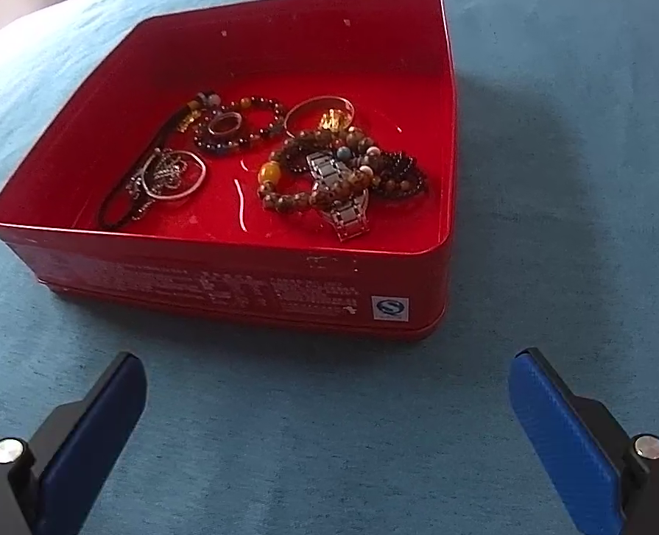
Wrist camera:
Now find how far the metal watch at (347, 218) is from pixel (437, 107).
[1] 122 mm
[2] 65 mm
Answer: 1
Which of the metal watch at (347, 218) and pixel (430, 433) is at the front, depth-wise?
[1] pixel (430, 433)
[2] the metal watch at (347, 218)
Answer: 1
How far is pixel (437, 107) from where the picture was taken?
[1] 297 mm
[2] 529 mm
Answer: 1
Now determine: pixel (228, 355) or pixel (405, 516), which is farther from the camera?
[1] pixel (228, 355)
[2] pixel (405, 516)
Answer: 1
Check which of pixel (17, 330) and pixel (74, 35) is farther from the camera.
[1] pixel (74, 35)
[2] pixel (17, 330)
Answer: 1
